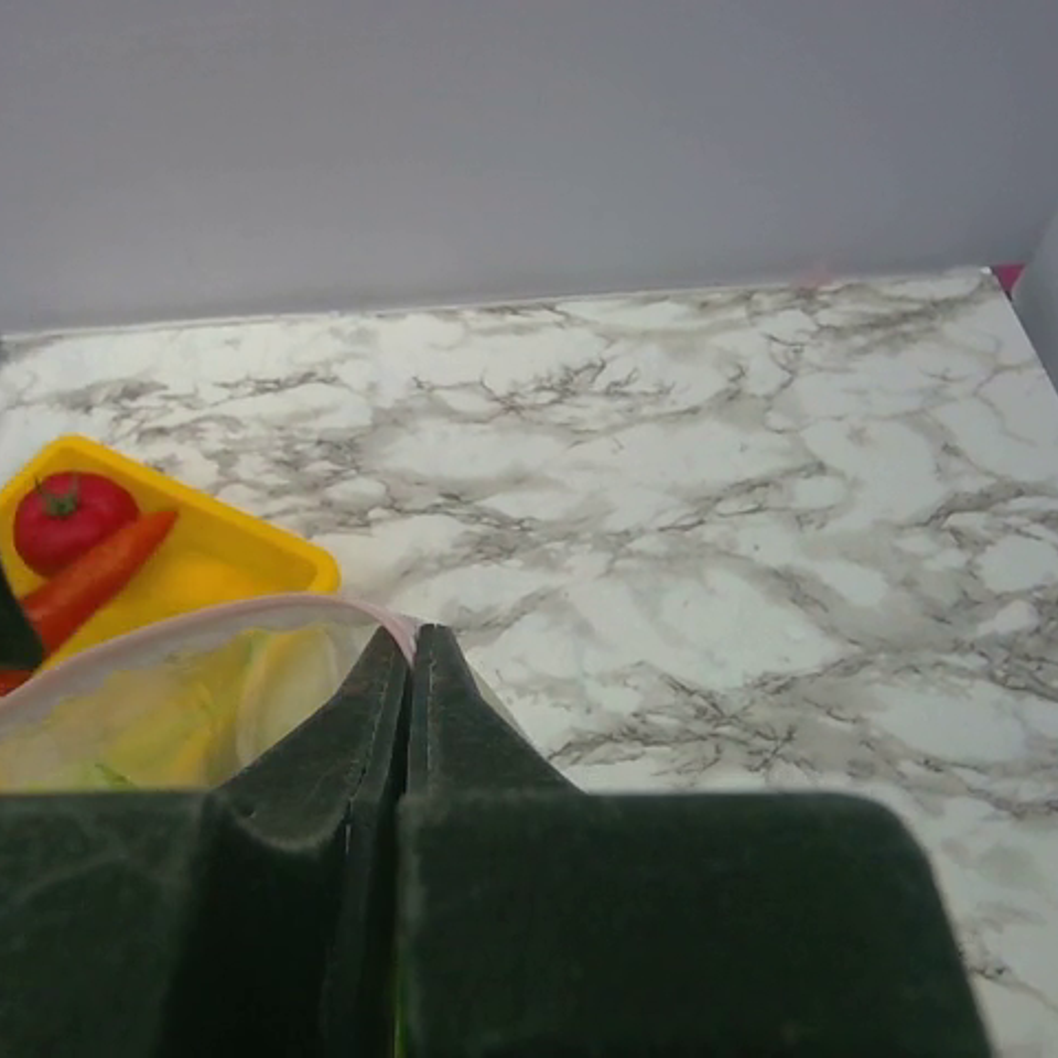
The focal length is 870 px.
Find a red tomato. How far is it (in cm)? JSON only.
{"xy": [73, 508], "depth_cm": 55.1}
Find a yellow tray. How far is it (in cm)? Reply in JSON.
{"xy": [223, 556], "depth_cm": 58.4}
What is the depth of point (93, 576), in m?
0.528
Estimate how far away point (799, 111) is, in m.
0.598
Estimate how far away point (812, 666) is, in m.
0.506
